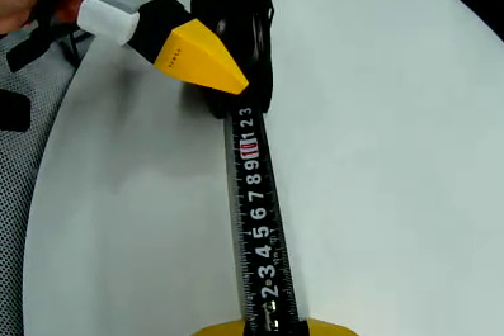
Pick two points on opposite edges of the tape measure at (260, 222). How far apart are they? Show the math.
Actual size ≈ 2.3 cm
Endpoints: (234, 226), (280, 219)
Apparent size = √((280 − 234)² + (226 − 219)²) = 47 px
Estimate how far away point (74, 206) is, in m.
0.16
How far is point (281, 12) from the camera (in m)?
0.24
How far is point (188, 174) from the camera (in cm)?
16.4
